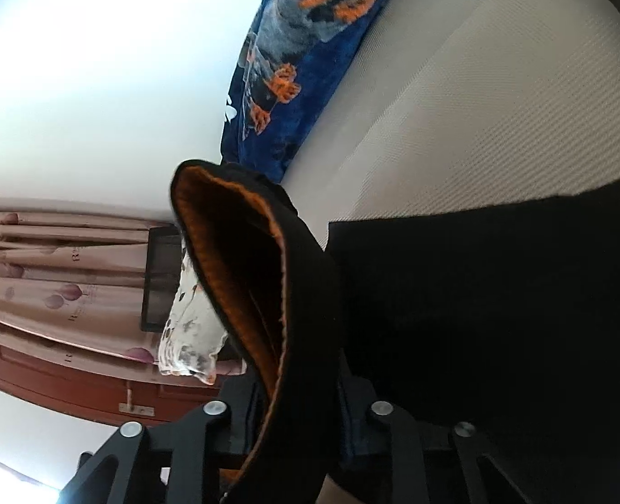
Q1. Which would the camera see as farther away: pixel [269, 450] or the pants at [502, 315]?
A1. the pants at [502, 315]

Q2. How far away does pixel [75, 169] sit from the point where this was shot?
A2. 74 cm

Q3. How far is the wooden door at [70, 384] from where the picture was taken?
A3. 84 cm

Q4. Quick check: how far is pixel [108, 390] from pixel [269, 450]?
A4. 139 cm

